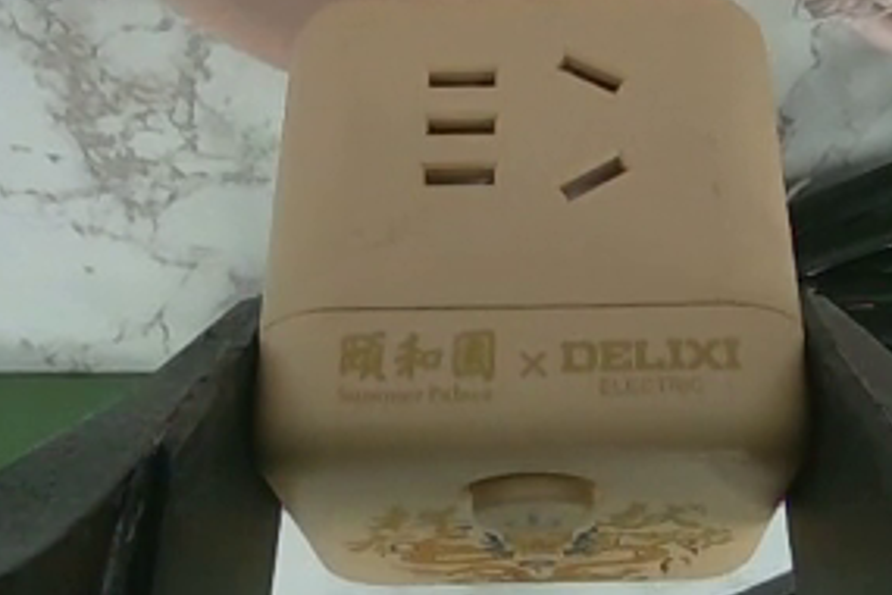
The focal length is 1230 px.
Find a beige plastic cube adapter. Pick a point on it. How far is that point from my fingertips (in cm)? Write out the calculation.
Where the fingertips would meet: at (539, 315), depth ≈ 14.9 cm
Beige plastic cube adapter: at (530, 299), depth ≈ 12.2 cm
Ahead = object depth − fingertip depth = 12.2 − 14.9 = -2.7 cm
Right of the fingertips ≈ -0.1 cm
Down from the fingertips ≈ -0.5 cm
Straight-line distance = √(ahead² + right² + down²) = √((-2.7)² + (-0.1)² + (-0.5)²) = 2.7 cm
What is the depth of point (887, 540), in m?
0.09
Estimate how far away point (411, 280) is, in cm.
12.3
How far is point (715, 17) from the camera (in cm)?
14.1
